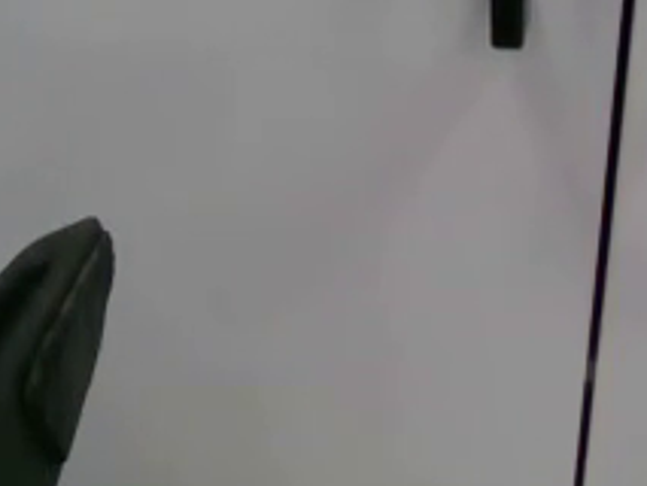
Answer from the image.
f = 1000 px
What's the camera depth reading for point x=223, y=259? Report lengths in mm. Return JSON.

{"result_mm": 415}

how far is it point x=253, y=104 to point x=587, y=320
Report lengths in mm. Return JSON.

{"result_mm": 155}

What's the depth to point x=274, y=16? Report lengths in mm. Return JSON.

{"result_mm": 339}

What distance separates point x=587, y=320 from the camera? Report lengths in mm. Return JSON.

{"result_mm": 388}

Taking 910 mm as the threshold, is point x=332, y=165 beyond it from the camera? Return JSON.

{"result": false}

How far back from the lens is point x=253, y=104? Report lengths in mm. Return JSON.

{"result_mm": 363}

